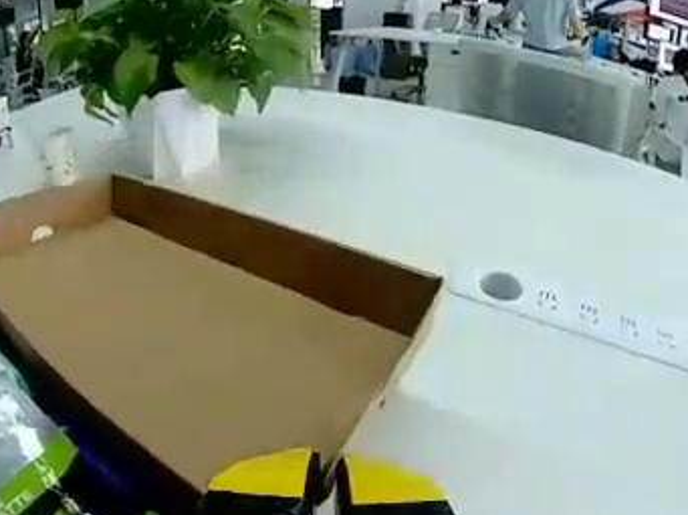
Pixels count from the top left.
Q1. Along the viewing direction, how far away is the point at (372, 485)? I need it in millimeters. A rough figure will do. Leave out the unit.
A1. 91

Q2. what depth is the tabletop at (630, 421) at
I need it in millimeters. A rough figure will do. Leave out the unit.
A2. 238

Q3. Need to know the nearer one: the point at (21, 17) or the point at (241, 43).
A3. point at (241, 43)

